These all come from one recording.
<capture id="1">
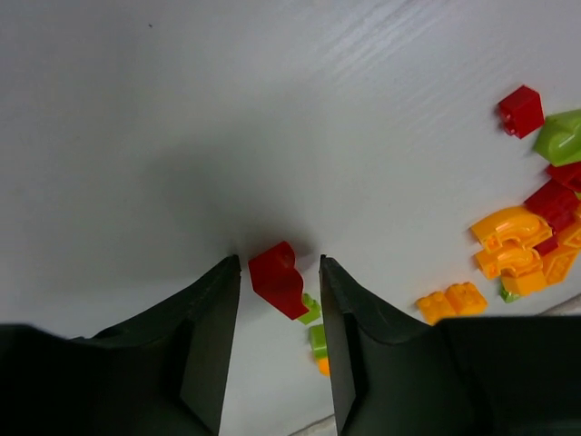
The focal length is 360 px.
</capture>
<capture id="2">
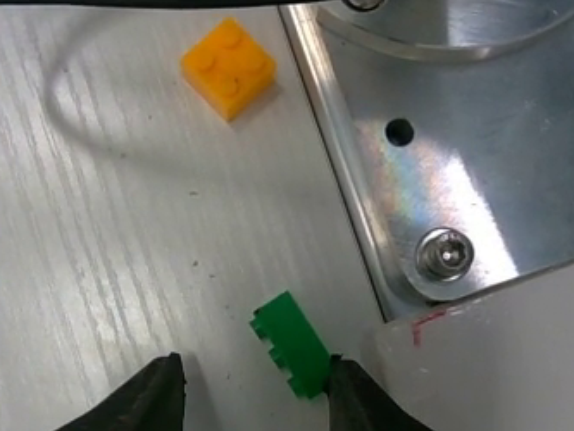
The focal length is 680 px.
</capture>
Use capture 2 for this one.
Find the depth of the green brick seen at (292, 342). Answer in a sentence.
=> That's 15.4 cm.
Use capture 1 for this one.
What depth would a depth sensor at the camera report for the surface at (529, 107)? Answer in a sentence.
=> The surface at (529, 107) sits about 12.3 cm away.
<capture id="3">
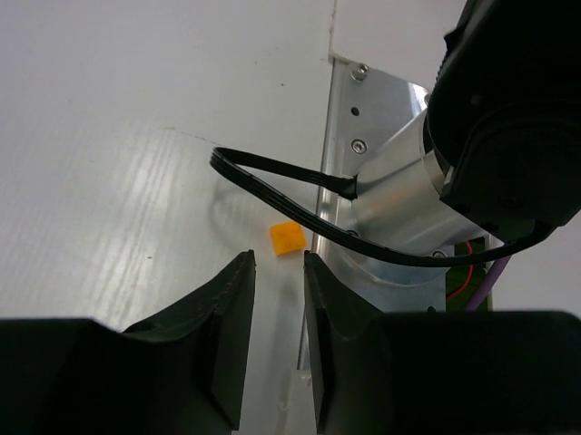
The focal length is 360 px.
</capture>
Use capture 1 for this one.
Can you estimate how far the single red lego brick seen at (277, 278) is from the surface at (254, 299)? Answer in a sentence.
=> They're about 3.4 cm apart.
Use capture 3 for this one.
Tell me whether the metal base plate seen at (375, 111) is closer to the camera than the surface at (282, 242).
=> No.
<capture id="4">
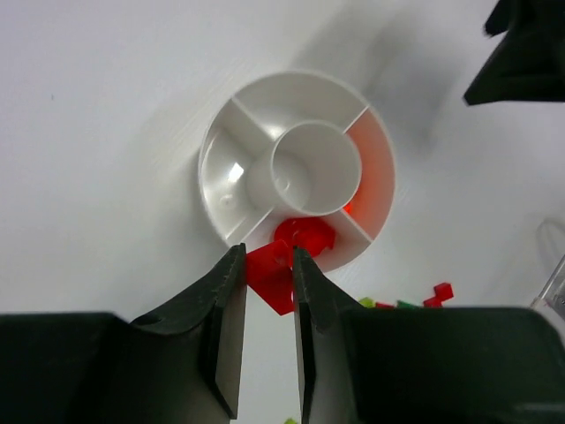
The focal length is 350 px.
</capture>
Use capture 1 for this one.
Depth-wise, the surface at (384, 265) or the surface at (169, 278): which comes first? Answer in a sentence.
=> The surface at (169, 278) is closer.
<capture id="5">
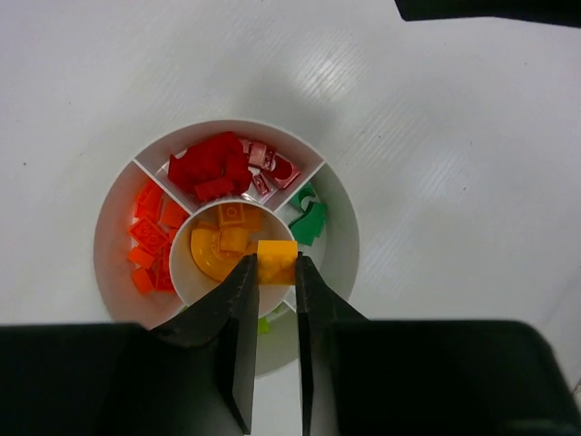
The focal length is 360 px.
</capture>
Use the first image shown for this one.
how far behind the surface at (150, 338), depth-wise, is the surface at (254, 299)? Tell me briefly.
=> Around 10.5 cm, I think.
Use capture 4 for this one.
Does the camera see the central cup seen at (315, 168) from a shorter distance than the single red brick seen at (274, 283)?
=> No.
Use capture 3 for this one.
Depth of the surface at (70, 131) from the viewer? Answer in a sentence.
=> I'd say 18.3 cm.
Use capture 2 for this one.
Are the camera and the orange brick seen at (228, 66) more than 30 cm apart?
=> No.
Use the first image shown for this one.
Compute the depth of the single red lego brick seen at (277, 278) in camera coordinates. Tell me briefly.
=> 14.2 cm or so.
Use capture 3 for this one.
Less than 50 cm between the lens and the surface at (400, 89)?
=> Yes.
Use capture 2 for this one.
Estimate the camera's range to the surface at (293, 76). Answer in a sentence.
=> It's about 17.0 cm away.
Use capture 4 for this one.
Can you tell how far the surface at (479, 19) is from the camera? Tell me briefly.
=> About 41.1 cm.
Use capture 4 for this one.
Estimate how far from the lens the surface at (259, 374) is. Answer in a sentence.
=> The camera is 32.5 cm from the surface at (259, 374).
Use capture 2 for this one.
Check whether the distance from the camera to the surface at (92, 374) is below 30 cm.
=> Yes.
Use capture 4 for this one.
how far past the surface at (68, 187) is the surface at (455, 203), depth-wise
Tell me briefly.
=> 10.6 cm.
